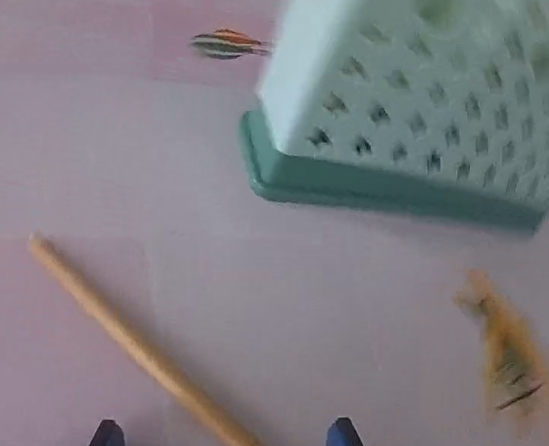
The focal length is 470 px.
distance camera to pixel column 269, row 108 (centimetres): 17.8
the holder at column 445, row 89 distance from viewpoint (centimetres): 15.8
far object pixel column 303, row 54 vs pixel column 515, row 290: pixel column 515, row 290
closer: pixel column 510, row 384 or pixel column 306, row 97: pixel column 306, row 97
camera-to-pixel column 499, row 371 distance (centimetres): 18.7
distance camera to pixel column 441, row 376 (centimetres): 17.4
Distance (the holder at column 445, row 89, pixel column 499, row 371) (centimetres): 12.3
